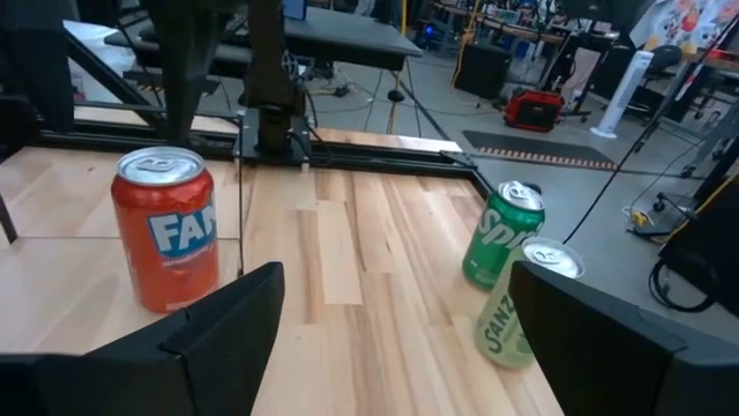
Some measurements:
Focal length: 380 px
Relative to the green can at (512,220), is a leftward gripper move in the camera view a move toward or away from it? away from
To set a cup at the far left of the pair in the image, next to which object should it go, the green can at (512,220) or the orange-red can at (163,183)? the orange-red can
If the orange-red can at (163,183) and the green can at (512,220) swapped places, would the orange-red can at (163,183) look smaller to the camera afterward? yes
